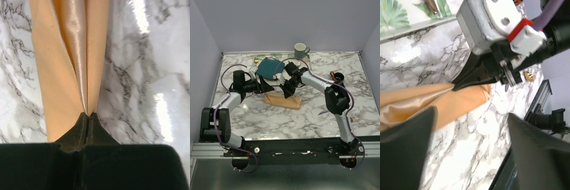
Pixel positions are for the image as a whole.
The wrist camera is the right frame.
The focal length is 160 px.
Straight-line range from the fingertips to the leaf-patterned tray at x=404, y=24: 8 inches.
